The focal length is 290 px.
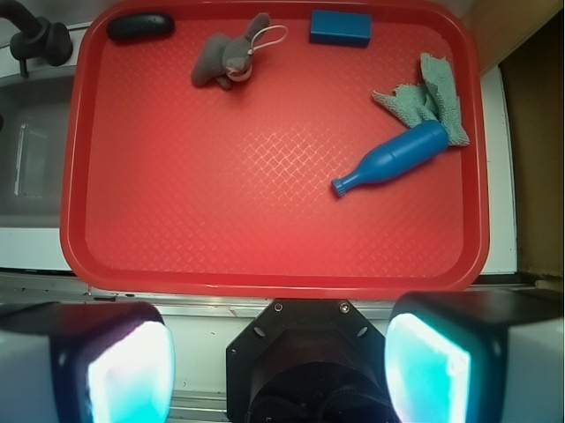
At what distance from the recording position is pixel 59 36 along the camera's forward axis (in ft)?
0.930

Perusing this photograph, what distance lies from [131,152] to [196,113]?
7.7 centimetres

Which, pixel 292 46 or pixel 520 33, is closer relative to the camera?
pixel 520 33

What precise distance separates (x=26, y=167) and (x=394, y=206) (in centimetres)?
38.6

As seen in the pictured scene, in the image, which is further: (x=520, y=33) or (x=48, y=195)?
(x=48, y=195)

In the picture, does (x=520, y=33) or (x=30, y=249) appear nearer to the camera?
(x=520, y=33)

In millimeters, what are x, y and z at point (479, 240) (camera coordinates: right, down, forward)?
(202, 23, 267)

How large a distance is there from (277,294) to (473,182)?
218 millimetres

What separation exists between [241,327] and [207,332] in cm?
3.4

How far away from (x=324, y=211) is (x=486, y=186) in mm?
160

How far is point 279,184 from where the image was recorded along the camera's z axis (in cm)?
28.5

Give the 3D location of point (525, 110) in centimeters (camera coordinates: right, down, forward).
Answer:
(26.2, -10.7, 27.0)

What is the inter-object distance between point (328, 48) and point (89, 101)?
25.5cm

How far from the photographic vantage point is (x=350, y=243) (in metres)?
0.280

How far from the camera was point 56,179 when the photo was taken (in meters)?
0.293

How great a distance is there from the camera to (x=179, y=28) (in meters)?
0.301

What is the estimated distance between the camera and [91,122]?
0.960 feet

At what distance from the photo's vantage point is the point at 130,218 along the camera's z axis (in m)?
0.286

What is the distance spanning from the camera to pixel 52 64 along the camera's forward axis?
0.299 meters

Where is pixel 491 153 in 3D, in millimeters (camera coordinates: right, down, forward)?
(233, -65, 289)

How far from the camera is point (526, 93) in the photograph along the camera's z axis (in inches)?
10.52
